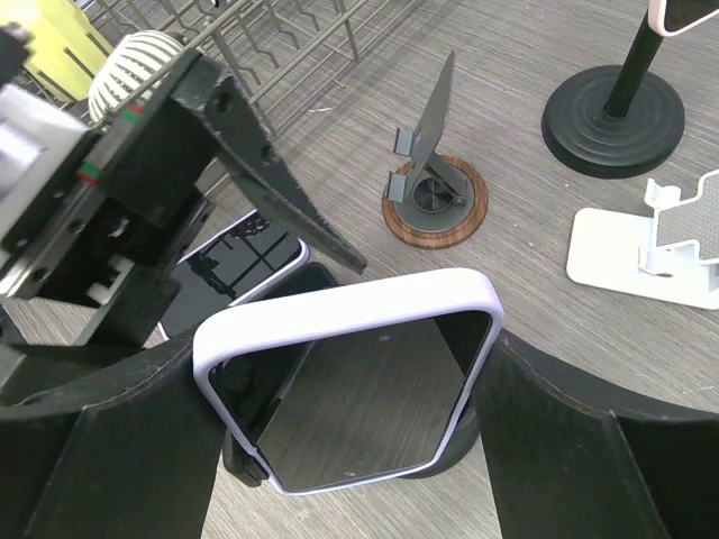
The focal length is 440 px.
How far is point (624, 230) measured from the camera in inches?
13.48

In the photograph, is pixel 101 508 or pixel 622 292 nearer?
pixel 101 508

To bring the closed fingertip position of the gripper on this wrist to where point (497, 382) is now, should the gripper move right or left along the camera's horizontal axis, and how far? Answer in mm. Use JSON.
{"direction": "right", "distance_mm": 37}

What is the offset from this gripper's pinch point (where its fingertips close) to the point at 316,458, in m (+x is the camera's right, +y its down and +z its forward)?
(-0.012, 0.045, -0.004)

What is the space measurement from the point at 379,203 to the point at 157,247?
0.232 metres

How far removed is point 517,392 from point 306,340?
1.87 inches

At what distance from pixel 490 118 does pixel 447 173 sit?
10.6cm

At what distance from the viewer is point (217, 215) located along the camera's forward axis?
0.438 meters

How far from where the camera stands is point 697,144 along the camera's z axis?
36.3 centimetres

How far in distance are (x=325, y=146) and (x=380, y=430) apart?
0.350 metres

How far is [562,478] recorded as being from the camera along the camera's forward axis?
75 millimetres

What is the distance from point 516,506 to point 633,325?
0.925 ft

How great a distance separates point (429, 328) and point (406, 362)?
0.047 feet

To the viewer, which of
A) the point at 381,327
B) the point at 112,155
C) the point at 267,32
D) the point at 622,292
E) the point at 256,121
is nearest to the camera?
the point at 381,327

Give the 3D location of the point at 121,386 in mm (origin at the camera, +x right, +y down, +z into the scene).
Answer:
(-44, 22, 80)

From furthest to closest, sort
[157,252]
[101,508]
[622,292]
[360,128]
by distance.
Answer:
[360,128] > [622,292] > [157,252] > [101,508]

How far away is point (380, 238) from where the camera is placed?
392mm

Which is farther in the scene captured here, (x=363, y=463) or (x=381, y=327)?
(x=363, y=463)

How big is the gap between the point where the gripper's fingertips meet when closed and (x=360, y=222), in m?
0.259

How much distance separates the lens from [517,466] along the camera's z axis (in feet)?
0.316

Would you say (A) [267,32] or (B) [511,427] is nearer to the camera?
(B) [511,427]

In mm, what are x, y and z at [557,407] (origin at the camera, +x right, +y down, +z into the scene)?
(34, 24, 77)

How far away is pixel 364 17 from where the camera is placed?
1.617 feet

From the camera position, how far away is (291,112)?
0.464 m

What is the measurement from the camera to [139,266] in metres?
0.188

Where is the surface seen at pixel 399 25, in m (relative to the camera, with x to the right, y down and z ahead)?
(0.042, -0.268, 0.480)

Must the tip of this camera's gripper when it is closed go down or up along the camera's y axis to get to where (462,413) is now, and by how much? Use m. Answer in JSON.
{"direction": "down", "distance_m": 0.030}
